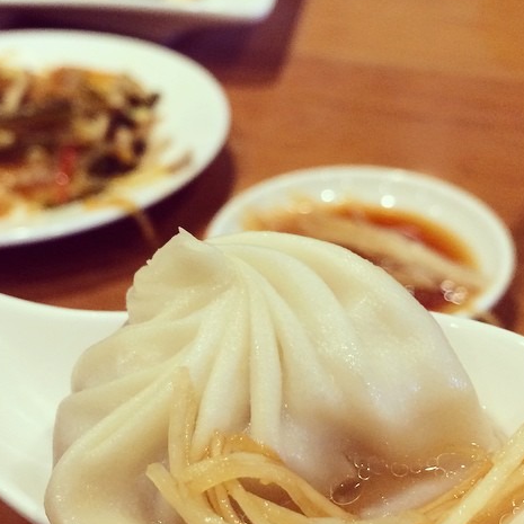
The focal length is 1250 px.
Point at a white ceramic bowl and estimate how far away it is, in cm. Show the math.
Location: (391, 197)
Edges: (236, 195), (513, 242)
Size in the image = sqrt((513 - 236)**2 + (242 - 195)**2) = 281 px
Actual size ~ 8.8 cm
Depth = focal length * actual size / size in the image = 1250 * 8.8 / 281 = 39.1 cm
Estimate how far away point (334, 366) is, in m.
0.26
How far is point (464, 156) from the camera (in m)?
0.42
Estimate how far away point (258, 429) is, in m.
0.26
